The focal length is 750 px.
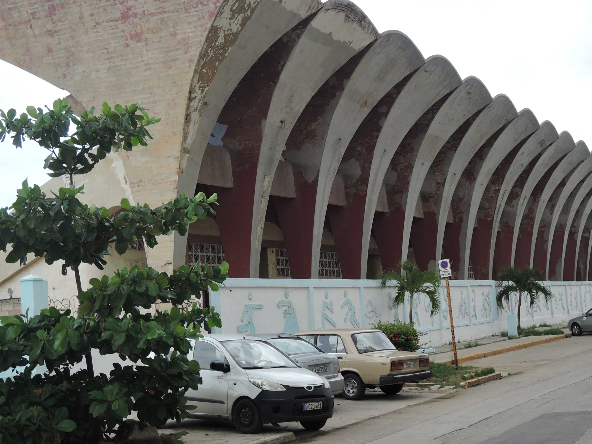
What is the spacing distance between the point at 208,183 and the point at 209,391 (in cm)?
1201

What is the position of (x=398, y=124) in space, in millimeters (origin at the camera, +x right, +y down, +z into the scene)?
(4187, -3990, 30320)

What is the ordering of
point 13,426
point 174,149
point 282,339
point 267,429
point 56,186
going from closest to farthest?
point 13,426
point 267,429
point 282,339
point 174,149
point 56,186

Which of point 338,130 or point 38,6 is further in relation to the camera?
point 338,130

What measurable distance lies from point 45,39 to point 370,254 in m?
21.0

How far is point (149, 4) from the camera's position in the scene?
19313mm

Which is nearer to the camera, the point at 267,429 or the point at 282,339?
the point at 267,429

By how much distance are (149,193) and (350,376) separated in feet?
25.1

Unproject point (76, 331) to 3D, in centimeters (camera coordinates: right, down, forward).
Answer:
(-257, 128, 895)

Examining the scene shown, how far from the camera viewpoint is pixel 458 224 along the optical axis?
3940 cm

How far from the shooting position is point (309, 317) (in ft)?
66.5

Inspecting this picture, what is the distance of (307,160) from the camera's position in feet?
88.6

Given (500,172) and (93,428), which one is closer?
(93,428)

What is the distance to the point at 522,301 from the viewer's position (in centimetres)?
3819

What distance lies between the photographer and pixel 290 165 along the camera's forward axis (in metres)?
27.2

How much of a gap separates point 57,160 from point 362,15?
641 inches

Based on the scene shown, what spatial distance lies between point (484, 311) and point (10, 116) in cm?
2706

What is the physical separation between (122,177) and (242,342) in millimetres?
10559

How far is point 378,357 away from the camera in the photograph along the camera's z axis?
1522 centimetres

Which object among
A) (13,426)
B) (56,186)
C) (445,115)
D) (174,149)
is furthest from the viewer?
(445,115)

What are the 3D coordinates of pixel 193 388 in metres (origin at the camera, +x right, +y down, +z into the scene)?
(-1.31, 2.14, 9.73)

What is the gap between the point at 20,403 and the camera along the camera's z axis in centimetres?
902

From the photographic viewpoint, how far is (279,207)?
91.4ft
